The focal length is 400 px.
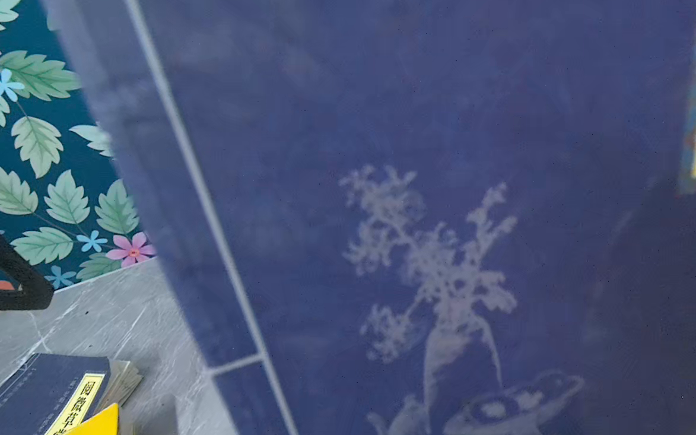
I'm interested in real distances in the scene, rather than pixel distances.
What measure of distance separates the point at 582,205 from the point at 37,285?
1.055ft

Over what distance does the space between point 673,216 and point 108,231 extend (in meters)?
0.707

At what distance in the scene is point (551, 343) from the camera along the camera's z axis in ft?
0.228

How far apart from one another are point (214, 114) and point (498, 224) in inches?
1.73

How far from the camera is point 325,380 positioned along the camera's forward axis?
6.8 cm

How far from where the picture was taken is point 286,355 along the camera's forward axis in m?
0.066

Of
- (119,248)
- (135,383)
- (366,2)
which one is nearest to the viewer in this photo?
(366,2)

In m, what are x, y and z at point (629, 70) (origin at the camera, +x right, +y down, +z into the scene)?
(0.043, -0.021, 0.057)

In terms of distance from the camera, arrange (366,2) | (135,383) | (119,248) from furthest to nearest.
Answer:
(119,248)
(135,383)
(366,2)

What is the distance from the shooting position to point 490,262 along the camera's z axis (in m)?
0.065

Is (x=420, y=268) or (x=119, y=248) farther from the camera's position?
(x=119, y=248)

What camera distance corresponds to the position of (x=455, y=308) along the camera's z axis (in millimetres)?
66

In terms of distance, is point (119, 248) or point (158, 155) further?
point (119, 248)

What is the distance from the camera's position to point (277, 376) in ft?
0.221

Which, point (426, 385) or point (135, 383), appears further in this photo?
point (135, 383)

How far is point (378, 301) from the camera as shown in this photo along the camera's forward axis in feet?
0.213

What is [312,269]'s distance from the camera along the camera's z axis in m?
0.063

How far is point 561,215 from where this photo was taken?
0.064 m

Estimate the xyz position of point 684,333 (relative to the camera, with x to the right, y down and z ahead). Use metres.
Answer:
(0.068, 0.022, 0.070)

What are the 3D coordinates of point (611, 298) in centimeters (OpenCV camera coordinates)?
(5.0, 1.4, 6.8)

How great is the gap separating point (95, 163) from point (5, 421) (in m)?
0.306
